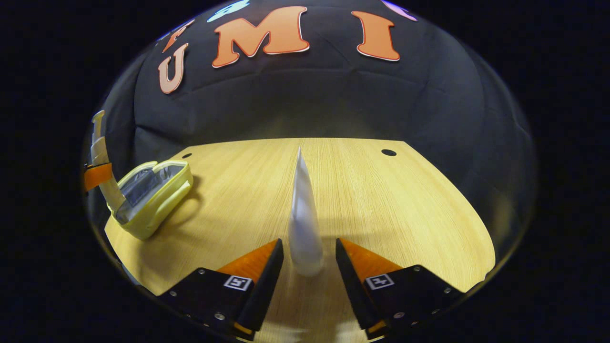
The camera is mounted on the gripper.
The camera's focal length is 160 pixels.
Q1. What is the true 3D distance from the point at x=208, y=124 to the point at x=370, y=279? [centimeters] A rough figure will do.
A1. 75 cm

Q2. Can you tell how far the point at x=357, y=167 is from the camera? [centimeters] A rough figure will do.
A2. 38 cm

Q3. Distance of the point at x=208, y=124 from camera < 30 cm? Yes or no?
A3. no

